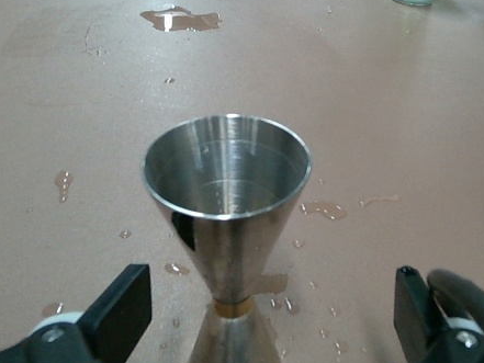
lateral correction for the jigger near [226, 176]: left
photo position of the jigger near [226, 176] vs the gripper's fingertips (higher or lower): higher
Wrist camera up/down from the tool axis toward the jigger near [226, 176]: up
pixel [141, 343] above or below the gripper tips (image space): below
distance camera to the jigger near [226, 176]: 0.148 meters
